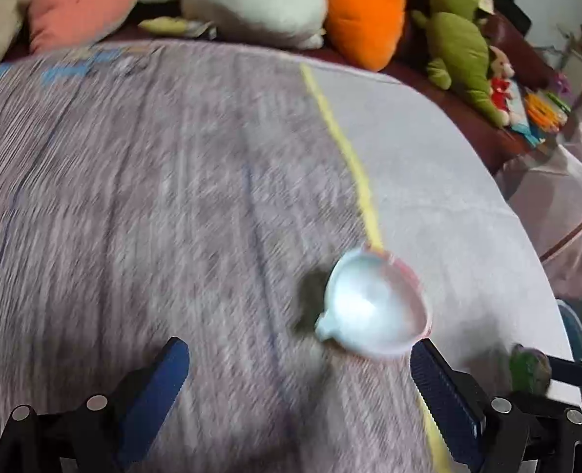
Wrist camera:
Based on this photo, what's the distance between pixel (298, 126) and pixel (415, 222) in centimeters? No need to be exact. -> 13 cm
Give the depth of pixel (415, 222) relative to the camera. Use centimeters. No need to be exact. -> 22 cm
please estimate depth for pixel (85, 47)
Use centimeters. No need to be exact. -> 24 cm
